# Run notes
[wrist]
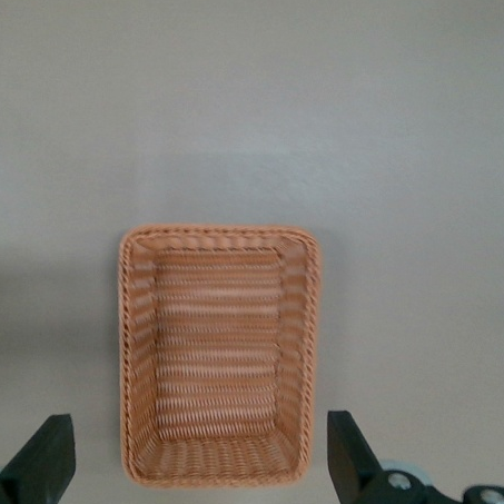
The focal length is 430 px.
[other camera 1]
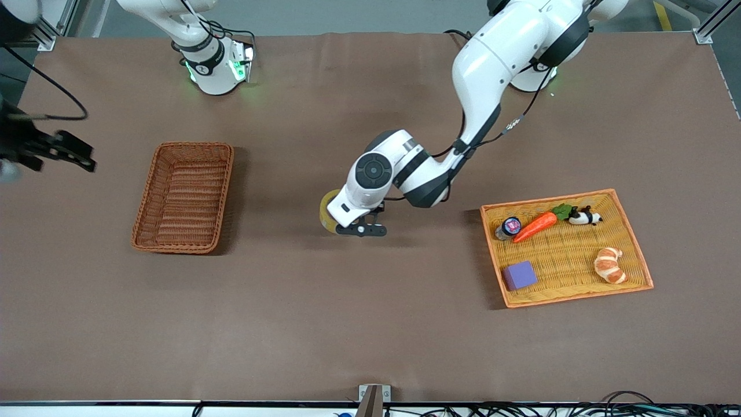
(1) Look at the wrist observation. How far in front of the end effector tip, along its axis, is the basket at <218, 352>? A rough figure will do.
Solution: approximately 0.42 metres
